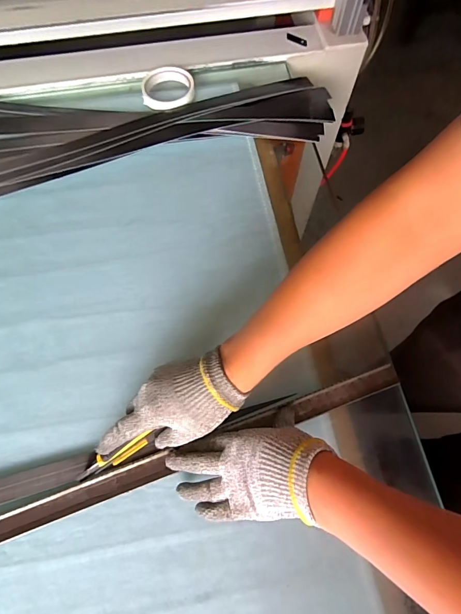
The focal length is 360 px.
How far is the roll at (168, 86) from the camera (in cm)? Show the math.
Opposite edges: (141, 87), (194, 87)
Physical size ≈ 9.4 cm
Size in the image = 194 - 141 = 53 px
Distance from the camera = focal length × physical size / size in the image = 360 × 9.4 / 53 = 63.8 cm
